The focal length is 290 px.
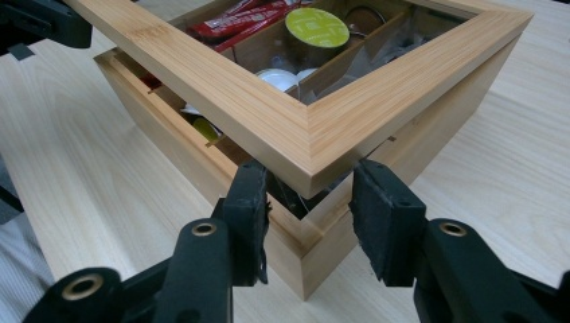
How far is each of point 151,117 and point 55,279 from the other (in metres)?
0.126

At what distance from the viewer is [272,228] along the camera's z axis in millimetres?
114

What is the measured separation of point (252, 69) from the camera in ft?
0.806

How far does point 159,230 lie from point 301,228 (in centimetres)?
13.8

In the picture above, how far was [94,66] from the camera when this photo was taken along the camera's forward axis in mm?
359

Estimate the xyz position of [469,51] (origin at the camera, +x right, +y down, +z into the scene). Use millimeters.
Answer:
(102, -60, 159)

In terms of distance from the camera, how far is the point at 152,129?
22.4 cm

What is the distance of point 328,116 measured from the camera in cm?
9.6

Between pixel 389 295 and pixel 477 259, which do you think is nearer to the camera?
pixel 477 259

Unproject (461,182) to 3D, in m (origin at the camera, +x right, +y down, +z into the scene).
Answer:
(0.134, 0.016, 0.220)

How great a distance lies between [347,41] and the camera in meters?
0.236

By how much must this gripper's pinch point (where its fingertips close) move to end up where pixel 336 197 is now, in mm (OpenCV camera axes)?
(13, 8, 9)

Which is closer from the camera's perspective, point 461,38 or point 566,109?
point 461,38

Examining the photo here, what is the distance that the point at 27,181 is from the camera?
250 mm

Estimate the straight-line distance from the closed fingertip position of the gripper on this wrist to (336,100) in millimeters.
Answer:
31

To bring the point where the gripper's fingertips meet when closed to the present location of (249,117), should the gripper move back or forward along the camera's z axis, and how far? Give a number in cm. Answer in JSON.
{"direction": "back", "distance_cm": 1.9}

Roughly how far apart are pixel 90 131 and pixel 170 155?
113 millimetres

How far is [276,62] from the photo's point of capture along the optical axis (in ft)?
0.845

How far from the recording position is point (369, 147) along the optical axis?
9.5 centimetres

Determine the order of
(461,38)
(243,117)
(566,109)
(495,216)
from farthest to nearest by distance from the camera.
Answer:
(566,109) > (495,216) > (461,38) > (243,117)

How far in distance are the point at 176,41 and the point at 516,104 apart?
295mm

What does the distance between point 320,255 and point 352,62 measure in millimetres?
146

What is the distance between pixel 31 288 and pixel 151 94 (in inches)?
6.12

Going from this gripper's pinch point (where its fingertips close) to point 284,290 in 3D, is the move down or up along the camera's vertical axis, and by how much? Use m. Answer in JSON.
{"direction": "down", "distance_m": 0.073}

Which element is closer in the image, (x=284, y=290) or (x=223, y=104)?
(x=223, y=104)

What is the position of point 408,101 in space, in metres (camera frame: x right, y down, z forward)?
(0.045, -0.022, 0.106)

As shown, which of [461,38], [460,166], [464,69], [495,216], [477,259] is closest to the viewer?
[477,259]
